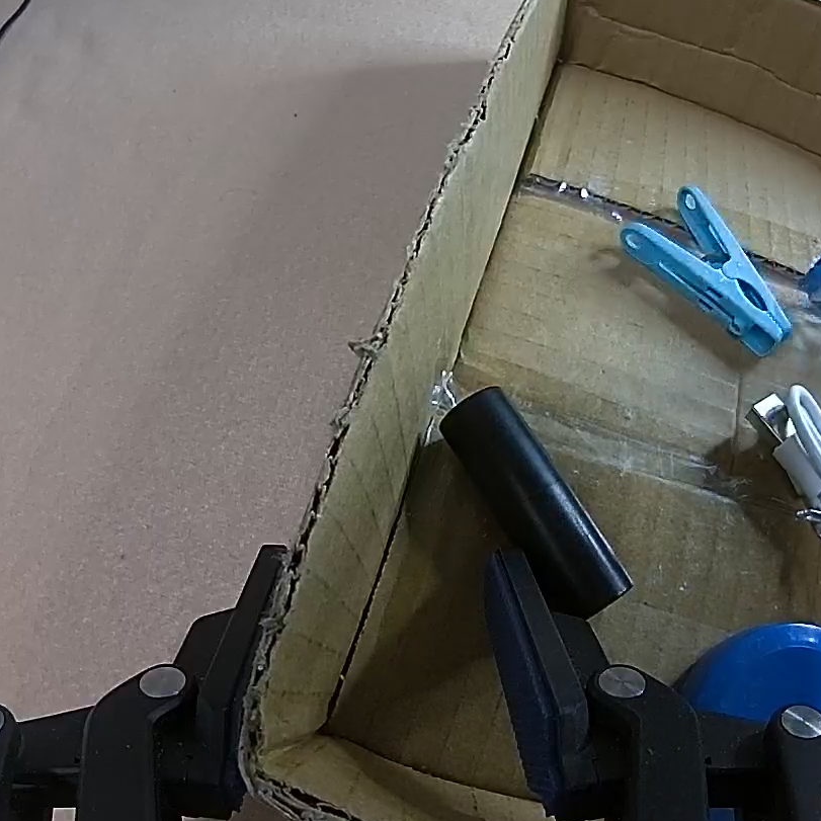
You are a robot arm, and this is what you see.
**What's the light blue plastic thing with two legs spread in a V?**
It's a clothespin.

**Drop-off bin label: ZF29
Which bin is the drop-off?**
Bin ZF29

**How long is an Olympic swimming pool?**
50 metres

**How long would the black cylinder at pixel (536, 499) be if I held it up to a ruler? Measure in mm. A rough figure will do. Number only.**
52

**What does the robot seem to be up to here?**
The gripper is reaching into a cardboard box of small items, probably to pick one up.

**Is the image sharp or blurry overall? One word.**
Sharp

